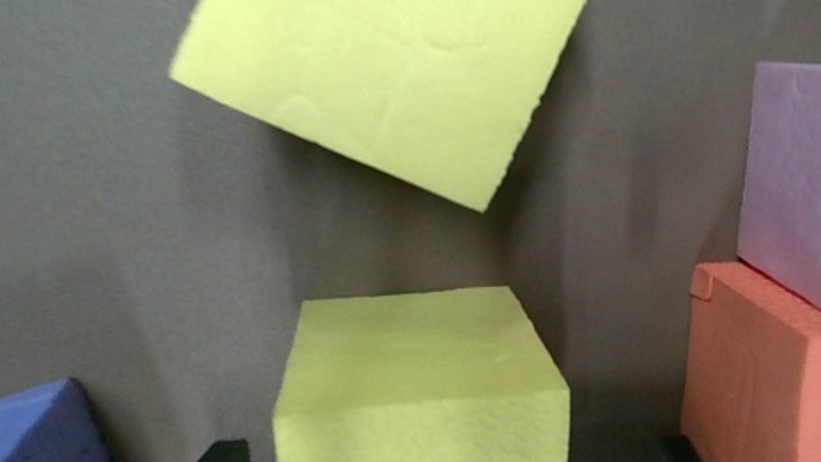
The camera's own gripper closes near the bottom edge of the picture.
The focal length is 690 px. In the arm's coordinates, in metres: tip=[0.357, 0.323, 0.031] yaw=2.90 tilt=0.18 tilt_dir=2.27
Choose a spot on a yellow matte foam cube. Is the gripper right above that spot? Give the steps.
Yellow matte foam cube: at (422, 408)
Where the gripper would land: (454, 447)
Gap right in the picture: about -0.008 m
Gap up in the picture: about 0.024 m
Picture right, in the arm's axes = (cos(yaw), sin(yaw)) = (cos(2.90), sin(2.90)) = (-0.971, 0.239)
Picture up, in the arm's axes = (-sin(yaw), cos(yaw)) = (-0.239, -0.971)
Move = gap right * picture right + gap up * picture up = -0.008 * (-0.971, 0.239) + 0.024 * (-0.239, -0.971) = (0.002, -0.025) m
New position = tip + move = (0.357, 0.323) + (0.002, -0.025) = (0.359, 0.298) m
Distance to move = sqrt(0.002^2 + (-0.025)^2) = 0.025 m
Lined up (within 0.02 m)? 0.025 >= 0.02, so no
